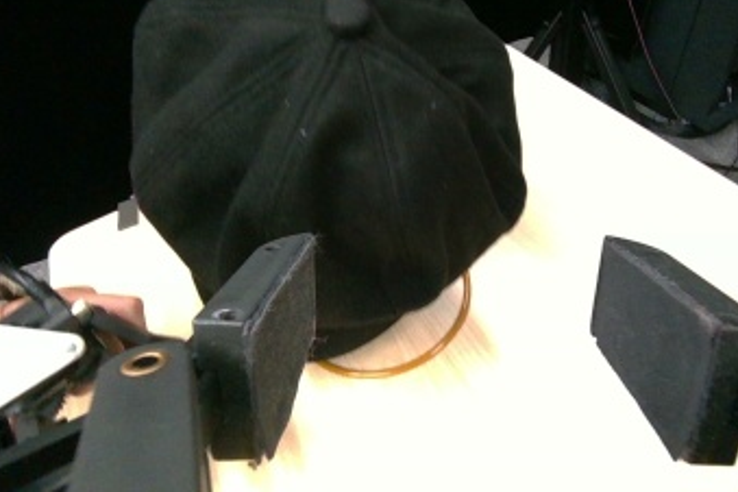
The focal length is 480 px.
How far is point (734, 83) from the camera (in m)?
1.30
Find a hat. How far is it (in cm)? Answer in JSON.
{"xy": [327, 127], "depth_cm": 19.6}
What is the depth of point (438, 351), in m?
0.37
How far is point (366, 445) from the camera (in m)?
0.33
